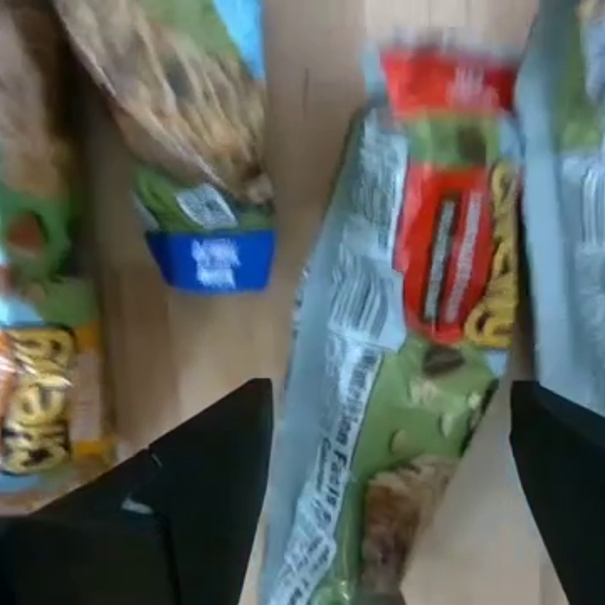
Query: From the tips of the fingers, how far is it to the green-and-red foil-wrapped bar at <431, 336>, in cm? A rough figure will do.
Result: ~2 cm.
